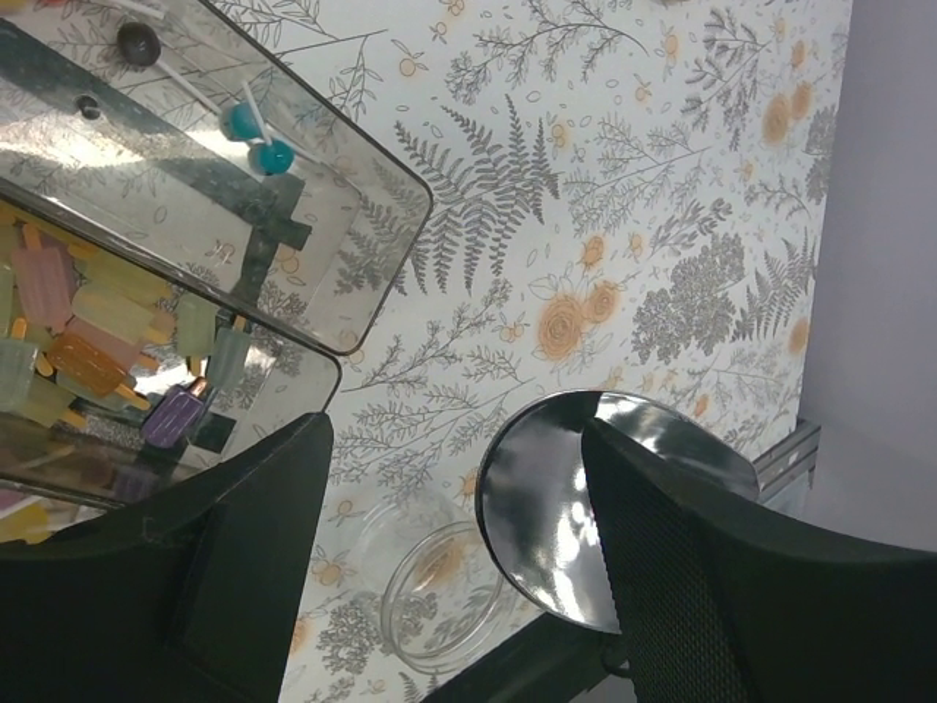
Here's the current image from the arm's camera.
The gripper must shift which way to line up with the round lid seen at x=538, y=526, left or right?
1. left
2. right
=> 2
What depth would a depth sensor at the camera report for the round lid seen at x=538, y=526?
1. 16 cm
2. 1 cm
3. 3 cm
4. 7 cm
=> 1
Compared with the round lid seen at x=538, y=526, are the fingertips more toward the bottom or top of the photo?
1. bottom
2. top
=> 2
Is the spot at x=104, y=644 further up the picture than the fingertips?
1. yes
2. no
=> 2
